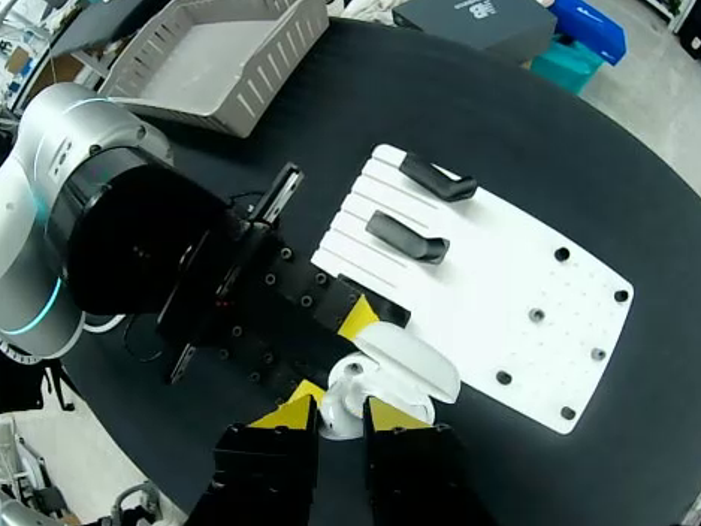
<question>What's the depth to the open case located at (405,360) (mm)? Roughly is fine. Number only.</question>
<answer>116</answer>
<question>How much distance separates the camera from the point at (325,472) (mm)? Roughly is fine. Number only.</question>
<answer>259</answer>
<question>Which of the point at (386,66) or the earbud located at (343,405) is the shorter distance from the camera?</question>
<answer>earbud located at (343,405)</answer>
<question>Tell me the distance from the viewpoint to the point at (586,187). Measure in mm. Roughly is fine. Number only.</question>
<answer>251</answer>
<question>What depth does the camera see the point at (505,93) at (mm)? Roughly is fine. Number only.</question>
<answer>285</answer>
